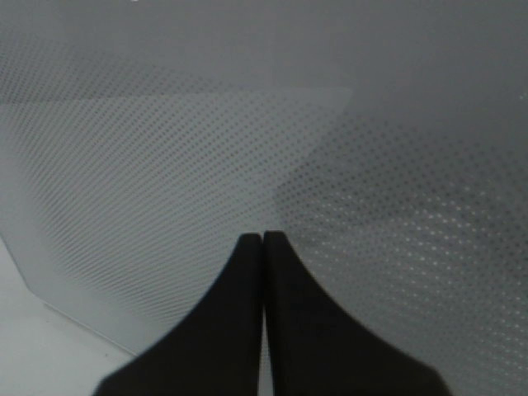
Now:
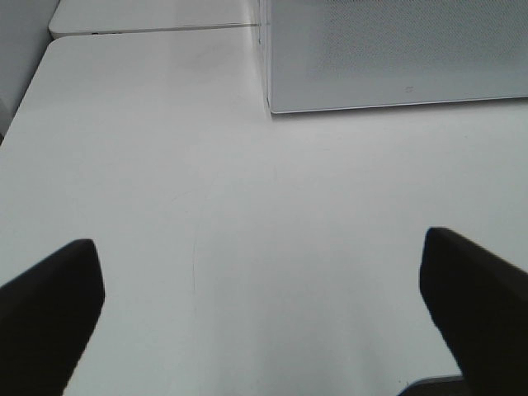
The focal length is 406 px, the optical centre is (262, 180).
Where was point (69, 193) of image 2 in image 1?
out of view
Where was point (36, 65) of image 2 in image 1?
out of view
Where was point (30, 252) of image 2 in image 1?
out of view
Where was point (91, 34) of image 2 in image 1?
out of view
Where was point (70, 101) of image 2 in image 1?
out of view
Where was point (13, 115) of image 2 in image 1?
out of view
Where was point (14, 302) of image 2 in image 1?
on the gripper
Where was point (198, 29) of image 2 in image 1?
out of view
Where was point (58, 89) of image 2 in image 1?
out of view
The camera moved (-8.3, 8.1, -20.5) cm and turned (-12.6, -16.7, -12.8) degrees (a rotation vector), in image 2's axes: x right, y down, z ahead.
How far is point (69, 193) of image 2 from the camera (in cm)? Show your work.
Same point in image 1: out of view, so can't triangulate
Depth by eye ~ 46.0 cm
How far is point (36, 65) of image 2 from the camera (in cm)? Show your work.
Same point in image 1: out of view, so can't triangulate
Depth by eye ~ 63.4 cm
